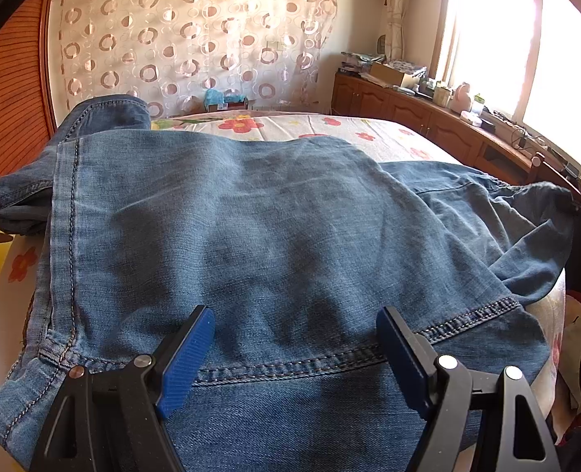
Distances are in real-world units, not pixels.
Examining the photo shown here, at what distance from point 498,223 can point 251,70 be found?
6.657 feet

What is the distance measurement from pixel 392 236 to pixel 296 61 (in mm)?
2105

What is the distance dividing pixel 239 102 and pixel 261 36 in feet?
1.911

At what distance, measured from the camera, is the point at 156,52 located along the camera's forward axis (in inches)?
50.87

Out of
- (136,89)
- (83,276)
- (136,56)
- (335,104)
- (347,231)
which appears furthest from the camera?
(335,104)

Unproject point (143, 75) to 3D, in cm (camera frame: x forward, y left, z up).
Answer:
(136.3, 107.5, 118.4)

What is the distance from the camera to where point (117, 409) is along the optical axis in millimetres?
51

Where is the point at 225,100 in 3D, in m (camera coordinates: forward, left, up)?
(1.709, 0.496, 1.036)

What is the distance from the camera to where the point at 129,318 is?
98 millimetres

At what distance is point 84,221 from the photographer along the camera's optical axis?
0.388ft

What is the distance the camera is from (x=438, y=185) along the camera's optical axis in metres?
0.254

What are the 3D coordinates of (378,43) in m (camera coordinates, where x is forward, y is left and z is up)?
(1.700, -0.774, 1.740)

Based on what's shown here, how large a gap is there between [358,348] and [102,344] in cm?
11.8

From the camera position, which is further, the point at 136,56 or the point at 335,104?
the point at 335,104

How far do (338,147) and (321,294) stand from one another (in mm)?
171

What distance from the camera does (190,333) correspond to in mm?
85

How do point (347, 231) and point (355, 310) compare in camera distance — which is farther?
point (347, 231)

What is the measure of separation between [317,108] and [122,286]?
2292mm

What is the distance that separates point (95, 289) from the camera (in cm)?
10.2

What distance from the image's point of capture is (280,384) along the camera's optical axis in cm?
8.9

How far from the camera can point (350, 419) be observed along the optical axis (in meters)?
0.079

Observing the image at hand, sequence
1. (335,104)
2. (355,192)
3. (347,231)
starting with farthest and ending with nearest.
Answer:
(335,104) > (355,192) > (347,231)

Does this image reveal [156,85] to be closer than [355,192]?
No
